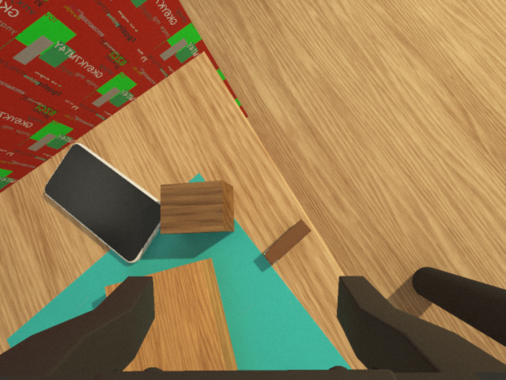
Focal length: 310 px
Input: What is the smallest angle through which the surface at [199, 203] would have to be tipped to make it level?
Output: 0 deg
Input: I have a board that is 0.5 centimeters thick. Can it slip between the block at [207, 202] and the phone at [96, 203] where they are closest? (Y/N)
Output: Y
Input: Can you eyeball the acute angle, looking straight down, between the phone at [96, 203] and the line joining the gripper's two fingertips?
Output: 34 deg
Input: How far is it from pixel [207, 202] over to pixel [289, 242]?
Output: 9.3 centimeters
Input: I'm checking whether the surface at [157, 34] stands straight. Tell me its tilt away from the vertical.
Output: 0 deg
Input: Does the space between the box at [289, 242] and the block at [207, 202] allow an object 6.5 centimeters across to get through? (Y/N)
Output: N
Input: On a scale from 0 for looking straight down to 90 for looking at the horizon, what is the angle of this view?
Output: 14 deg
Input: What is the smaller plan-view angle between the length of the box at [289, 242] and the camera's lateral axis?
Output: 42 deg
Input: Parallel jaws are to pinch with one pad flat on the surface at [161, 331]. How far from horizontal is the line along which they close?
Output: 90 deg
